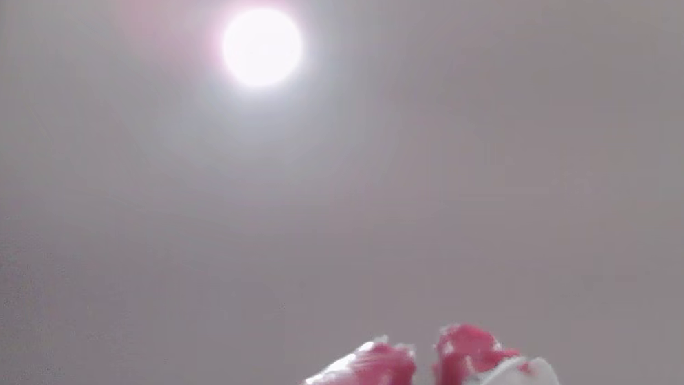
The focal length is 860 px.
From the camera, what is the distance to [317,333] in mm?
585

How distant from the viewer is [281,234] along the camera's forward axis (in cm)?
59.4

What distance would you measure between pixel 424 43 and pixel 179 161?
197mm

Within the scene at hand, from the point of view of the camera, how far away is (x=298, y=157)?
1.975 ft

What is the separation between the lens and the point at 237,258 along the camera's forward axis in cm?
59.3

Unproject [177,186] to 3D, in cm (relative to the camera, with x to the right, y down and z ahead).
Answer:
(-11.8, -0.4, 60.1)

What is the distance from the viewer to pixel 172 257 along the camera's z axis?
594 millimetres

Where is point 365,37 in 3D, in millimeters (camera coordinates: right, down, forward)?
(17, -113, 613)

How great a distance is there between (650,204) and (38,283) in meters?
0.46

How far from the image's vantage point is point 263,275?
1.939 feet

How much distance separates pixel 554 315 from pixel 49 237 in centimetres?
37.0

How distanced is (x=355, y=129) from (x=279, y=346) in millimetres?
163

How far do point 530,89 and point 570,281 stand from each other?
0.467 feet

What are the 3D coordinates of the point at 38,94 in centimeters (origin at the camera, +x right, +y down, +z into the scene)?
(-23.3, -7.5, 61.3)

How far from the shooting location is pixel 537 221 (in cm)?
59.2

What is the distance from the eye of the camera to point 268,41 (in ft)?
2.01

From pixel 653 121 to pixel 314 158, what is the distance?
0.832ft

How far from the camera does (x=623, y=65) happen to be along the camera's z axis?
607mm
